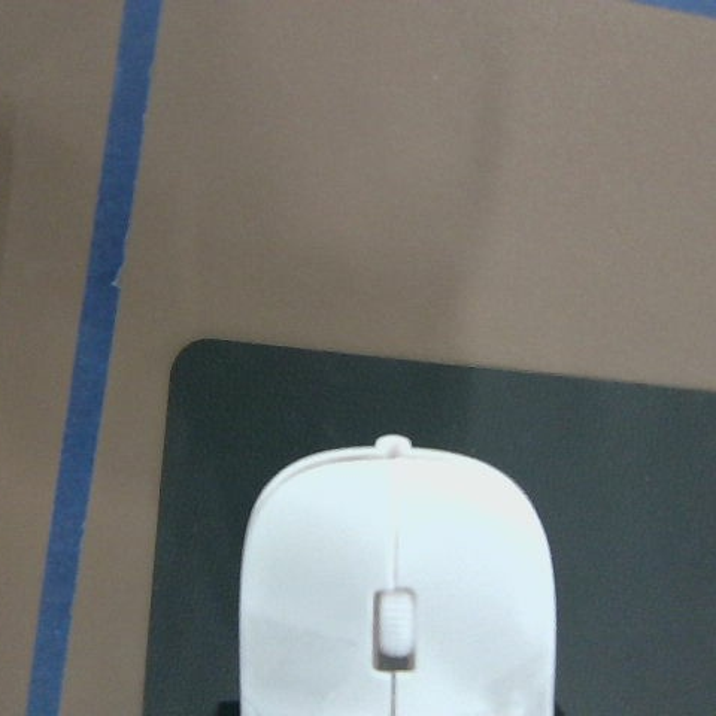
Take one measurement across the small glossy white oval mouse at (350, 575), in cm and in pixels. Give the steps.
Real size ≈ 5.7 cm
Edge pixels: (242, 575), (552, 575)
Size in the image = 552 − 242 = 310 px
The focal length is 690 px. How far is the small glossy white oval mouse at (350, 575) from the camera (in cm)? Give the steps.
Depth = focal length × real size ÷ size in the image = 690 × 5.7 ÷ 310 = 12.7 cm
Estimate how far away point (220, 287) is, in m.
0.20
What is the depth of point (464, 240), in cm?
19.7
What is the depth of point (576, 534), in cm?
20.8
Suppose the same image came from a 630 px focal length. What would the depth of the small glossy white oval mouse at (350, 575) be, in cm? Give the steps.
Depth = focal length × real size ÷ size in the image = 630 × 5.7 ÷ 310 = 11.6 cm
